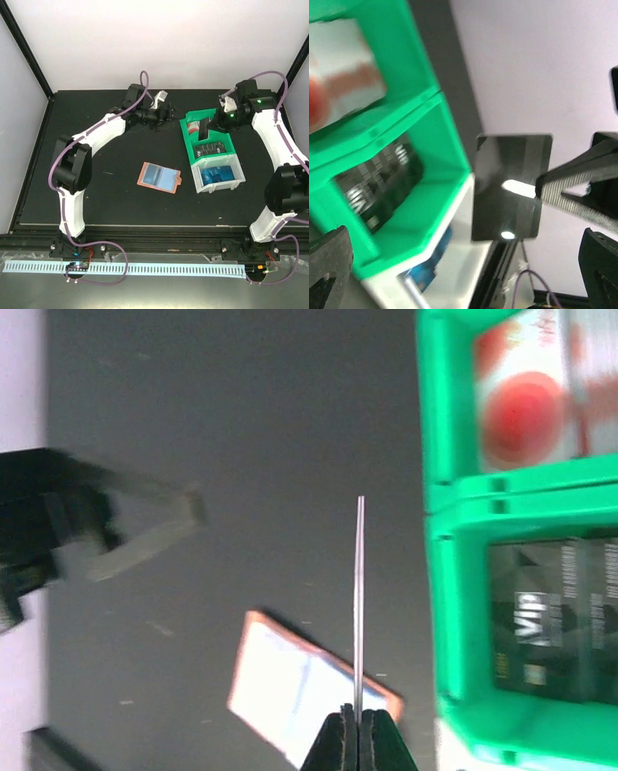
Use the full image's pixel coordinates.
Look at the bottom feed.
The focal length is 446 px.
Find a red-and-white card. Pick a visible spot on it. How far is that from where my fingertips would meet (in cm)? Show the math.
Where the fingertips would meet: pixel (357, 733), depth: about 9.6 cm
Red-and-white card: pixel (553, 396), depth: about 22.8 cm
Forward = object depth - fingertip depth = 22.8 - 9.6 = 13.2 cm
Right of the fingertips: about 10.6 cm
Down from the fingertips: about -12.8 cm
Total distance = sqrt(forward^2 + right^2 + down^2) = sqrt(13.2^2 + 10.6^2 + (-12.8)^2) = 21.2 cm
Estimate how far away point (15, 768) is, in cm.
74.3
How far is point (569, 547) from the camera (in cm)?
23.5
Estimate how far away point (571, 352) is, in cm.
22.3
